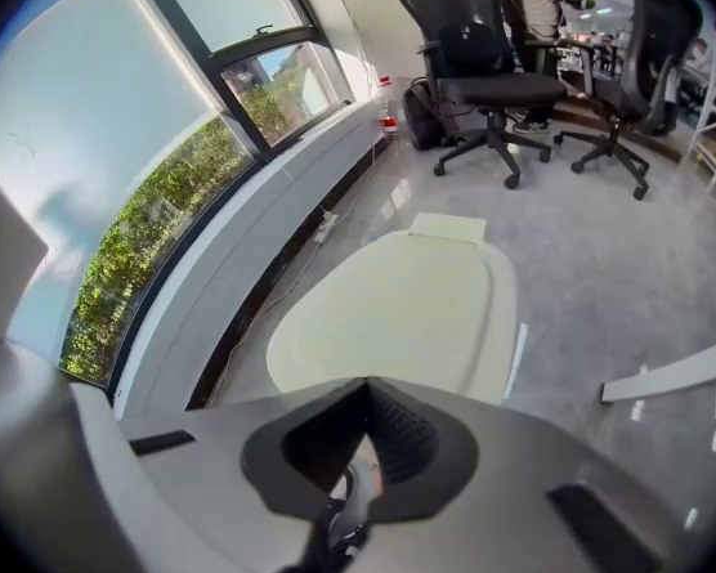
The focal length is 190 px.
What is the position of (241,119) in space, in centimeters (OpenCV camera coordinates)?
(-59.9, -82.8, 70.9)

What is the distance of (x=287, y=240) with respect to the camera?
3.080 ft

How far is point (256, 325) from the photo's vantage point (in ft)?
2.862

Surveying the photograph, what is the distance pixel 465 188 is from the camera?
773mm

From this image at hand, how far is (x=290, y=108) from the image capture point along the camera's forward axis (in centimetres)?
99.5

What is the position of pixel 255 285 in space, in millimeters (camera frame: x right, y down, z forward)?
(-488, -4, 875)

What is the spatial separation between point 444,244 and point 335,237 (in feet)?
2.614

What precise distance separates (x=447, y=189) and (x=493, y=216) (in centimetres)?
27.6

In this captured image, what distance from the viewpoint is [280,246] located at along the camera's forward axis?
91.5 cm

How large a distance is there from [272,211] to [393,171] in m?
0.743

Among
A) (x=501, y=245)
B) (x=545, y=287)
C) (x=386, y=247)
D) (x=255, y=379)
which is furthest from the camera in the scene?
(x=255, y=379)

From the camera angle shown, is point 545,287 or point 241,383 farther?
point 241,383

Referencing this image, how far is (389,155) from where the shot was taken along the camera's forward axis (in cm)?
119.1

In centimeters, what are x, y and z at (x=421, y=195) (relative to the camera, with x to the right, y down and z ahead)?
(30.8, -44.7, 86.1)

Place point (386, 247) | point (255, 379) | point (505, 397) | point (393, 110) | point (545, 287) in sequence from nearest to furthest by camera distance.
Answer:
point (386, 247) → point (505, 397) → point (545, 287) → point (255, 379) → point (393, 110)

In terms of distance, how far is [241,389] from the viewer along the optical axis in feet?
2.414

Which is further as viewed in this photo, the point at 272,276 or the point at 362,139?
the point at 362,139

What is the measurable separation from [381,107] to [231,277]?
1.344m

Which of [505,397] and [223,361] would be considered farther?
[223,361]

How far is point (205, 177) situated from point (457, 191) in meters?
1.293

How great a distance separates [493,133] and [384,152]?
2.559ft

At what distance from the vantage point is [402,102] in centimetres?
86.9

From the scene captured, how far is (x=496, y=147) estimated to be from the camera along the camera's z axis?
67.9 centimetres
